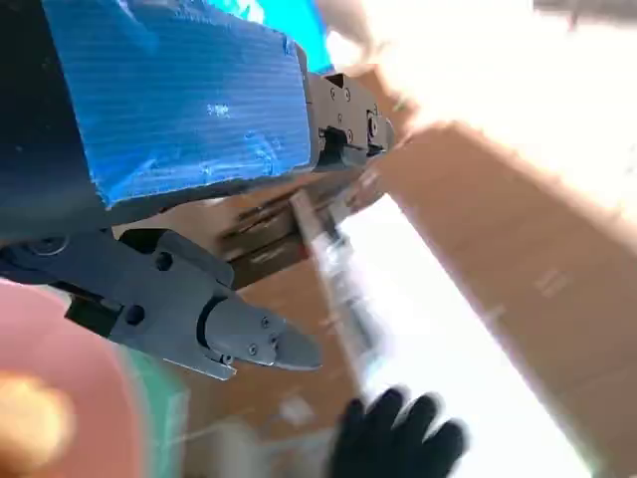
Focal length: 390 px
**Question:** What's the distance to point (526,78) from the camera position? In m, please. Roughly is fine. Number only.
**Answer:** 3.2

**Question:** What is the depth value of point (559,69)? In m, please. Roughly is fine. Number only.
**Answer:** 2.9

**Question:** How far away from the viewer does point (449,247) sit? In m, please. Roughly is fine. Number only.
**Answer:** 2.4

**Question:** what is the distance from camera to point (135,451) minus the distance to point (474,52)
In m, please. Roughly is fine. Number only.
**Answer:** -3.3

